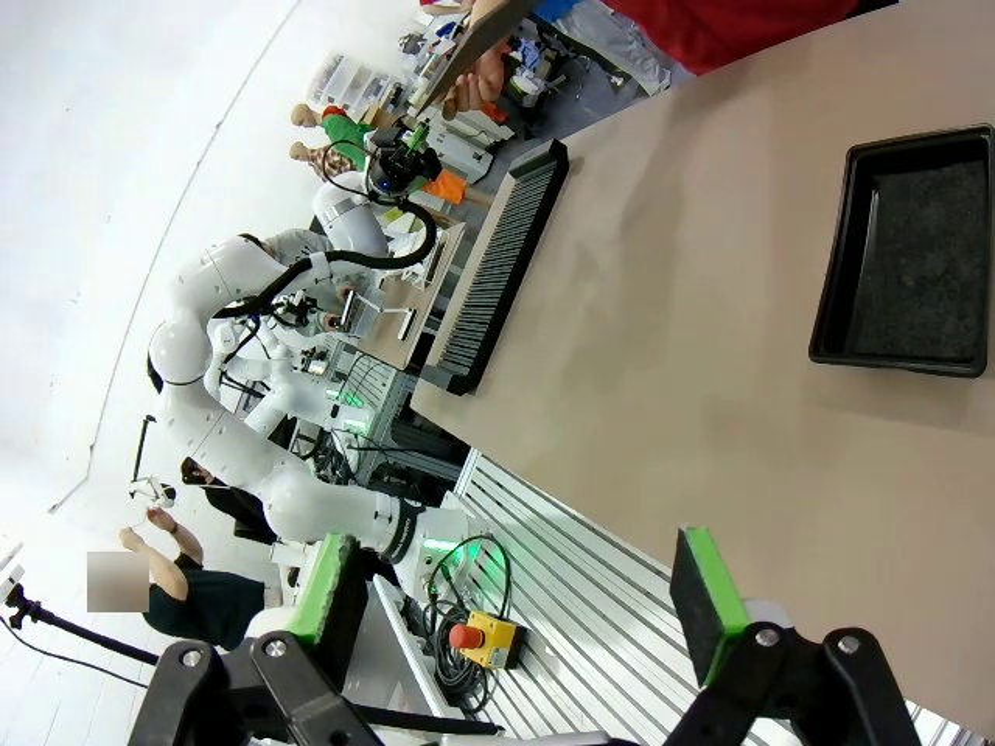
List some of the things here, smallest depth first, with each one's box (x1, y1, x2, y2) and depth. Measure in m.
black plastic tray: [808, 124, 995, 378]; 0.311 m
black slatted rack: [421, 140, 569, 395]; 0.984 m

